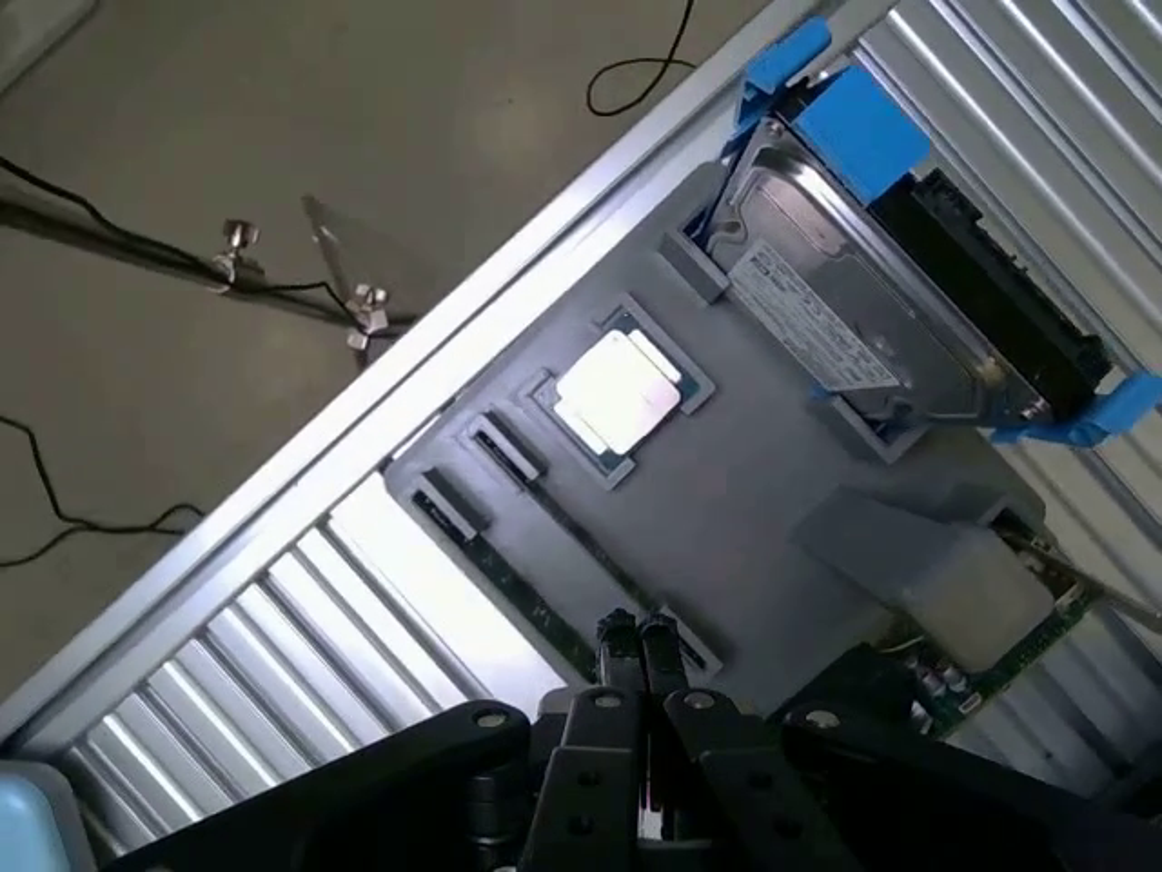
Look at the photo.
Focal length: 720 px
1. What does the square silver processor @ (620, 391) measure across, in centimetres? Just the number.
4.9
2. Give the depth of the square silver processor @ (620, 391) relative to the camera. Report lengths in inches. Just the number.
11.7
